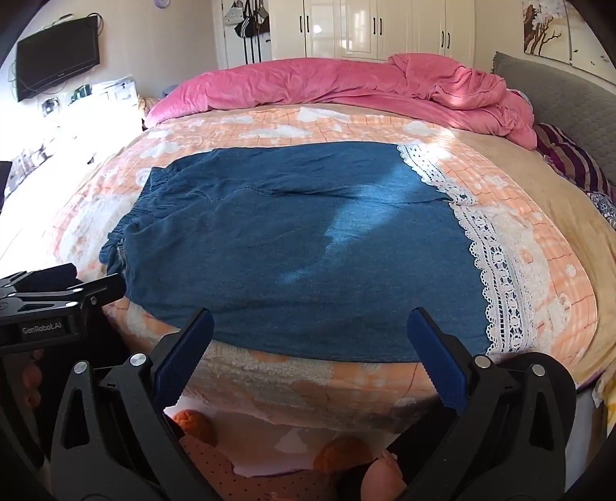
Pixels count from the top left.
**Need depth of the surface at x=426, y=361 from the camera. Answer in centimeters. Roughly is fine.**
I'd estimate 8 cm.

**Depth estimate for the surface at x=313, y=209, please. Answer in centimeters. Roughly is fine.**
It's 27 cm away.

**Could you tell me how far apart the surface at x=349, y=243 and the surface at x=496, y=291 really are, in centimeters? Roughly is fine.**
16 cm or so.

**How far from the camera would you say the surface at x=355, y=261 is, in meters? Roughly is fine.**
Depth: 0.22 m.

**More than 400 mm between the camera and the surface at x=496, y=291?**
No.

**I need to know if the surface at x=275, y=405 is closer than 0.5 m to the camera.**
Yes.

